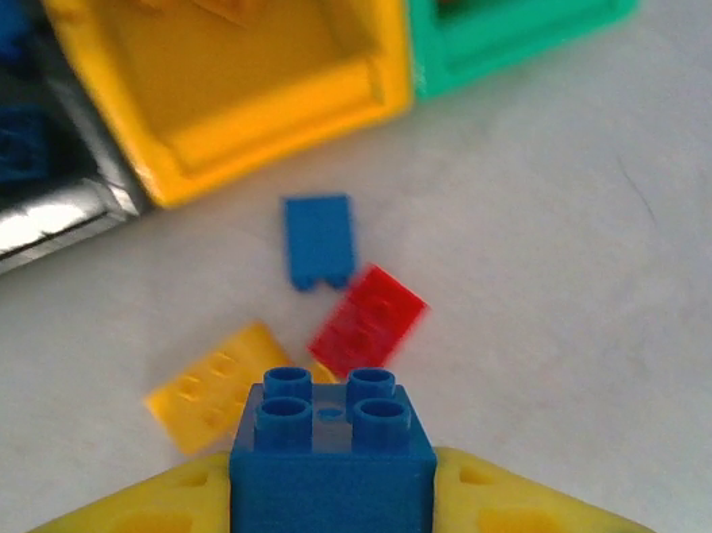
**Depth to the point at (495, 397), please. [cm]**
Its depth is about 25.6 cm.

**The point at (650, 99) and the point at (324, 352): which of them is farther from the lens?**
The point at (650, 99), by depth.

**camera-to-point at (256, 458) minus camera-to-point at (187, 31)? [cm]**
My estimate is -18.2 cm.

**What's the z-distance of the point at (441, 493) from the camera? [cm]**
It's about 7.3 cm away.

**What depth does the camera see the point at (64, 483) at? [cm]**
Somewhere near 22.5 cm.

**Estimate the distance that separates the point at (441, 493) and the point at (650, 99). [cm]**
Roughly 28.7 cm.

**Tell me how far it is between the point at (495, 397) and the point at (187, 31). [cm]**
Around 23.2 cm, point to point.

